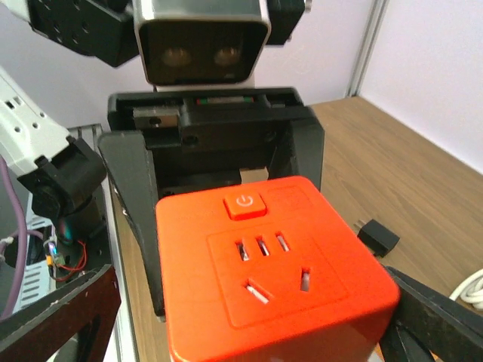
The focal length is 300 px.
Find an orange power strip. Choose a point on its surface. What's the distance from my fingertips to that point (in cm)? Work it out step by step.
Where the fingertips would meet: at (244, 283), depth: about 9.6 cm
Orange power strip: at (270, 279), depth: about 7.5 cm
Forward = object depth - fingertip depth = 7.5 - 9.6 = -2.1 cm
Right of the fingertips: about 0.7 cm
Down from the fingertips: about -0.8 cm
Straight-line distance = sqrt(forward^2 + right^2 + down^2) = sqrt((-2.1)^2 + 0.7^2 + (-0.8)^2) = 2.4 cm
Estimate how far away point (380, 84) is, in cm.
81.0
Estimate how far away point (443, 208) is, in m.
0.52
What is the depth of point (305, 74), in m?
0.80
